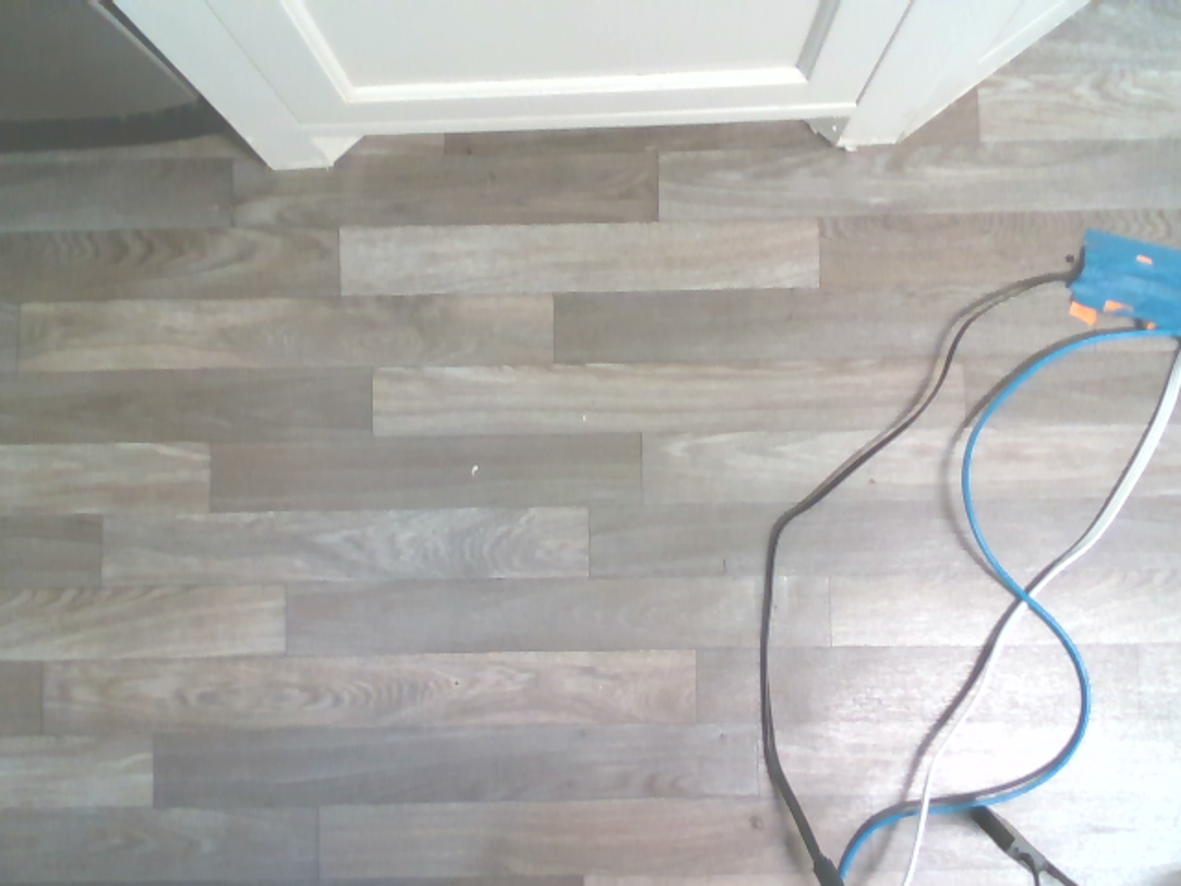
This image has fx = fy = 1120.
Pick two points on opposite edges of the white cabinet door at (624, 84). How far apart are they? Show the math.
True size ≈ 65.5 cm
Edges: (192, 84), (975, 84)
Size in pixels = 975 - 192 = 783 px
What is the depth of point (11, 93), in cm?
89.5
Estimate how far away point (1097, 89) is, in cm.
103.4
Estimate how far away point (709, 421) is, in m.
1.020
